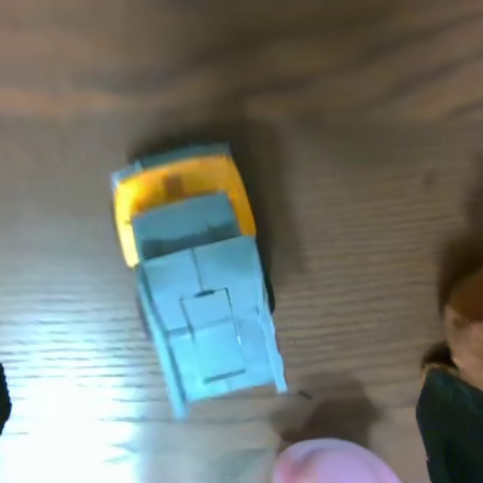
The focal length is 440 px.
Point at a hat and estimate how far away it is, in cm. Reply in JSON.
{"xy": [332, 463], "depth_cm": 23.3}
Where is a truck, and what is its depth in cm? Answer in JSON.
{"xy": [195, 275], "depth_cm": 15.3}
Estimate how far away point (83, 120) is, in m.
0.217
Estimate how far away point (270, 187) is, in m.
0.227
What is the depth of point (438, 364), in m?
0.241
